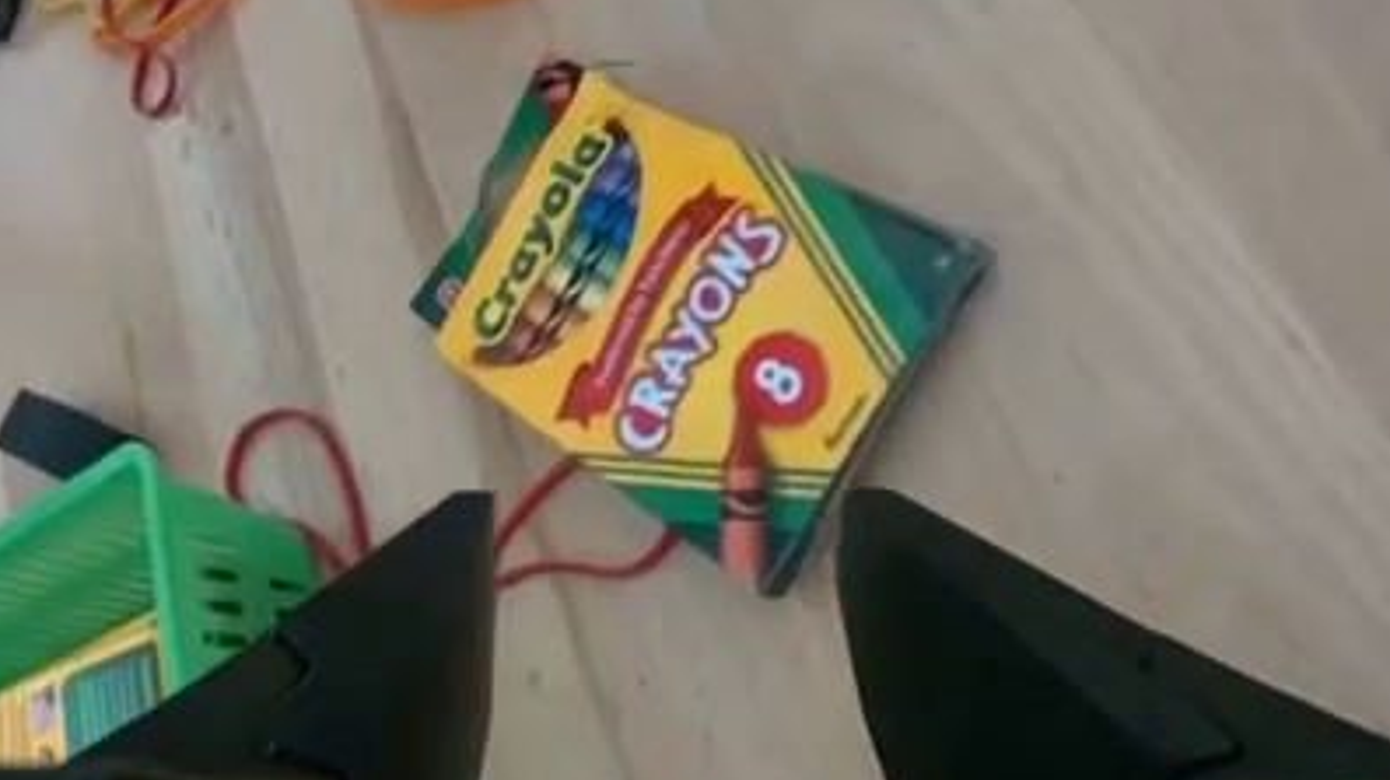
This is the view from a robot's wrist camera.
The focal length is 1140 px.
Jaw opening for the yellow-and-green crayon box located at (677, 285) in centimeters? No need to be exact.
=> 7 centimetres
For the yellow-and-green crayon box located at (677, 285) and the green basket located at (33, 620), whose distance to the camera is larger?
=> the green basket
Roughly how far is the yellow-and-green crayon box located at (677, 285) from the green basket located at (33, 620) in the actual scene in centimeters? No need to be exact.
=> 19 centimetres
